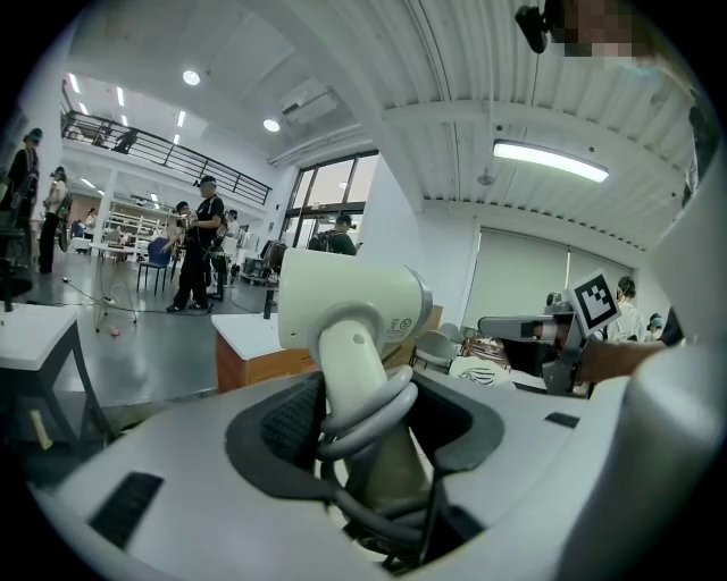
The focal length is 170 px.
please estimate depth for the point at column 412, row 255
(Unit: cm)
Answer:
305.4
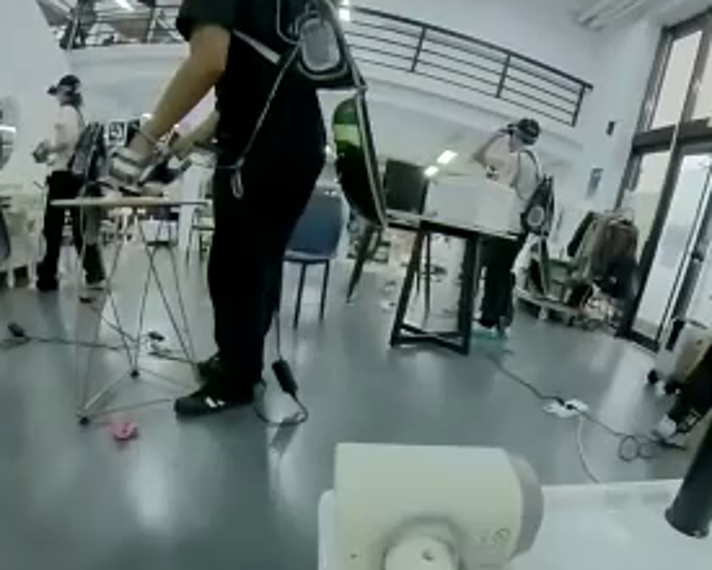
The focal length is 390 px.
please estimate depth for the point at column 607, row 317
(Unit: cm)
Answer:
389.3
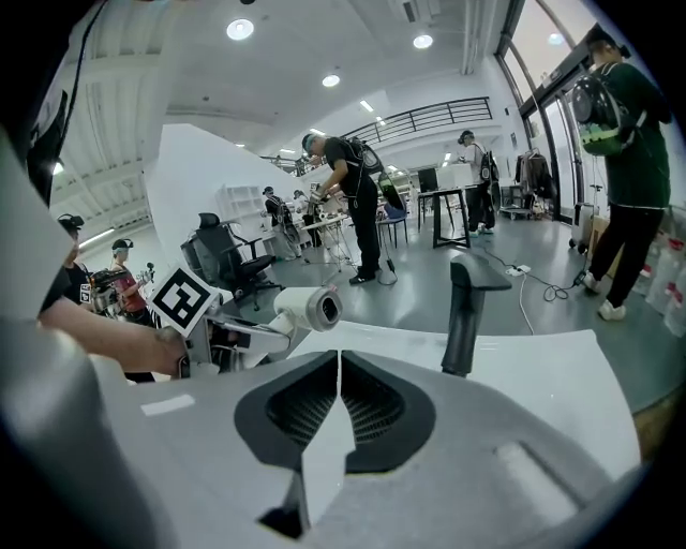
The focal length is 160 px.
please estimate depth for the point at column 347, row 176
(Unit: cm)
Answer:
122.8
